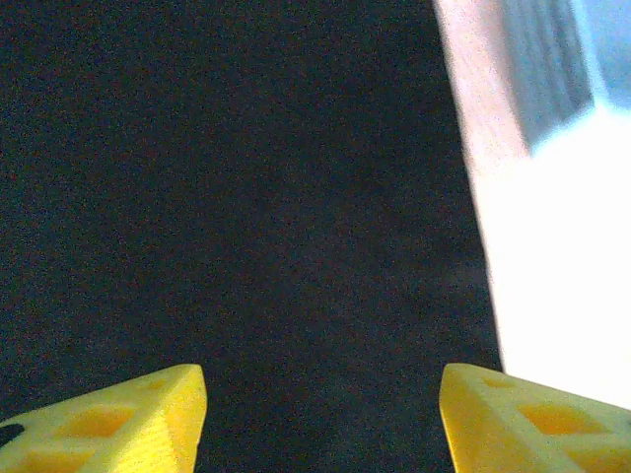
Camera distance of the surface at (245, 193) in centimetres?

25.0 centimeters.

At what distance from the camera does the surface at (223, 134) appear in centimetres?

25.7 centimeters.

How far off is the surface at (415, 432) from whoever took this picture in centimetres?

21.8 centimeters.

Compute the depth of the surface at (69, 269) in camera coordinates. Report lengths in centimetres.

25.8 centimeters.

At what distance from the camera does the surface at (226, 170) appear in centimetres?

25.4 centimeters.

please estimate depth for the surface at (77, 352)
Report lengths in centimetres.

24.8 centimeters.

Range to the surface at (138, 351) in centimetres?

24.4 centimeters.

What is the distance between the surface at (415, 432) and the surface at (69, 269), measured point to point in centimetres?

24.3 centimeters.

